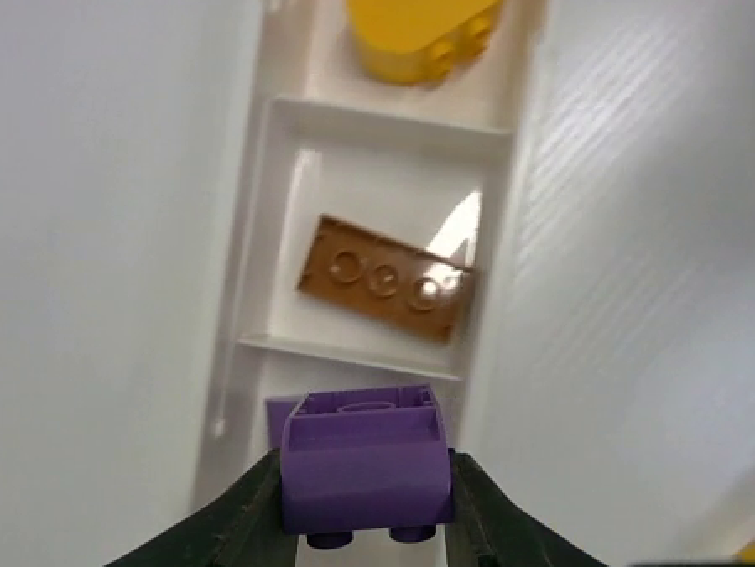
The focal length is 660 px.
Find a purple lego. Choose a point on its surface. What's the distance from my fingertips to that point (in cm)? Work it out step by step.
Where the fingertips would meet: pixel (372, 463), depth ~ 14.9 cm
Purple lego: pixel (364, 452), depth ~ 12.4 cm
Ahead = object depth - fingertip depth = 12.4 - 14.9 = -2.5 cm
Right of the fingertips ~ 0.0 cm
Down from the fingertips ~ -0.5 cm
Total distance = sqrt(ahead**2 + right**2 + down**2) = sqrt((-2.5)**2 + 0.0**2 + (-0.5)**2) = 2.5 cm
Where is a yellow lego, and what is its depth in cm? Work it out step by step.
Location: (416, 27)
Edges: (353, 31), (492, 31)
Size in the image = 492 - 353 = 139 px
True size ~ 5.1 cm
Depth = focal length * true size / size in the image = 660 * 5.1 / 139 = 24.2 cm
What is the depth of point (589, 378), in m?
0.27
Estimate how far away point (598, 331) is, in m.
0.27
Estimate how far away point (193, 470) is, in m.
0.24
